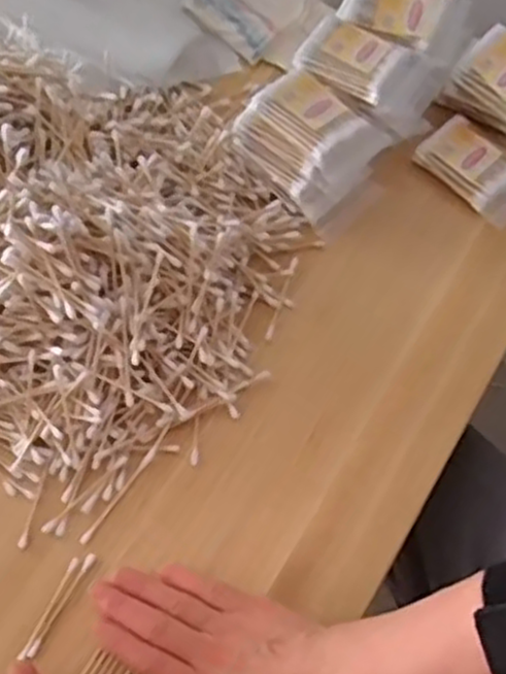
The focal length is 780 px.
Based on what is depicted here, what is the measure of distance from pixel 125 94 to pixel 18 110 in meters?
0.086

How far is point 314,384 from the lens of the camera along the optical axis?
1.753 feet

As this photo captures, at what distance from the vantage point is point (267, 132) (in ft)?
1.839

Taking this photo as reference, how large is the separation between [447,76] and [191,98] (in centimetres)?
18.9

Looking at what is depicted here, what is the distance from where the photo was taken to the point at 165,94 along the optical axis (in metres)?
0.628

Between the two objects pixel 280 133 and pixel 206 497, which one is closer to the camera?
pixel 206 497

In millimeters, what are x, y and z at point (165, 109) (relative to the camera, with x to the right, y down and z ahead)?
(-67, -170, 618)

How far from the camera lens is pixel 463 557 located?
50.5 cm

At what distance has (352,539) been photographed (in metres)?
0.493

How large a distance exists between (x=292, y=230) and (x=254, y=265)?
0.038 metres

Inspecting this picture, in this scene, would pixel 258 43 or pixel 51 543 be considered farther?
pixel 258 43

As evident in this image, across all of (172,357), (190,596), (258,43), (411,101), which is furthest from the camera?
(258,43)

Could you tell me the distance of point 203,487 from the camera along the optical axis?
49.4cm

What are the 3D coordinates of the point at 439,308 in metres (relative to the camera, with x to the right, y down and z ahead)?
(0.130, -0.018, 0.562)

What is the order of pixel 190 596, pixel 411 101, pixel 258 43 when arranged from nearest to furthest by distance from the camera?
pixel 190 596 → pixel 411 101 → pixel 258 43

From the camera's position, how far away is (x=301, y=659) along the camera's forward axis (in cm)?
39.7

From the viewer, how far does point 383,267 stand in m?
0.573

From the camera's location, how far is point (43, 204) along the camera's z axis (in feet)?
1.664

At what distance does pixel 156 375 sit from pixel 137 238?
8.9cm

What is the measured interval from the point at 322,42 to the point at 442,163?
0.389 ft

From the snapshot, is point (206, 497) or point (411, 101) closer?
point (206, 497)

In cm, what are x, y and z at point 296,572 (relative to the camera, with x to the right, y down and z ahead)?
(2.7, 14.7, 47.7)

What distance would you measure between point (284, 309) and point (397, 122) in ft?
0.496
